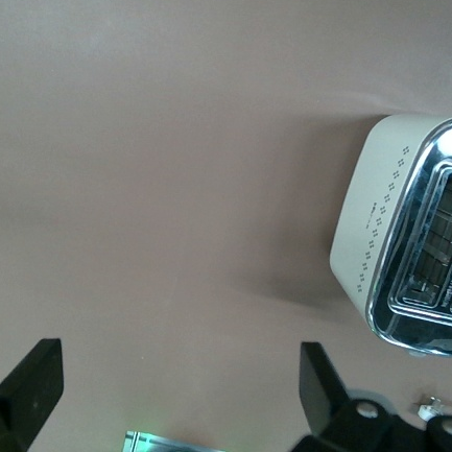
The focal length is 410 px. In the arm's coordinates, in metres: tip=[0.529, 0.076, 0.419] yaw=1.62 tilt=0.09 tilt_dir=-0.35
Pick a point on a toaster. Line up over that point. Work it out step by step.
Toaster: pixel (434, 256)
Going straight down, the gripper lands at: (211, 185)
Gap right in the image ~ 0.237 m
Gap up in the image ~ -0.052 m
Image right, in the arm's axes = (cos(yaw), sin(yaw)) = (cos(1.62), sin(1.62)) = (-0.049, 0.999)
Image up, in the arm's axes = (-sin(yaw), cos(yaw)) = (-0.999, -0.049)
Move = gap right * image right + gap up * image up = 0.237 * (-0.049, 0.999) + (-0.052) * (-0.999, -0.049) = (0.040, 0.239) m
Target = tip + move = (0.529, 0.076) + (0.040, 0.239) = (0.569, 0.315) m
Distance to move = sqrt(0.040**2 + 0.239**2) = 0.242 m
Lined up to begin with (within 0.02 m)? 0.242 >= 0.02, so no
